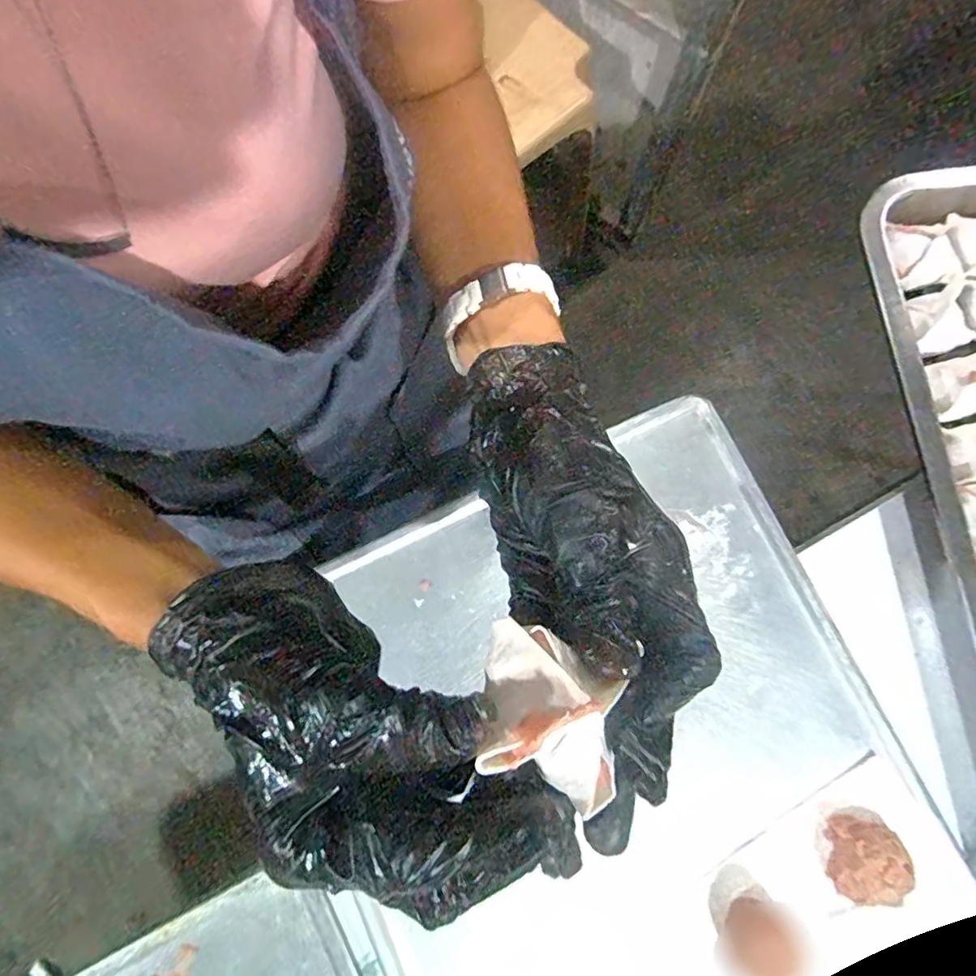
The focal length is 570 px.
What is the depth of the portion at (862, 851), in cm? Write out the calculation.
Endpoints: (867, 809), (867, 906)
True size ≈ 5.5 cm
Size in pixels = 906 - 809 = 97 px
Depth = focal length · true size / size in pixels = 570 · 5.5 / 97 = 32.3 cm
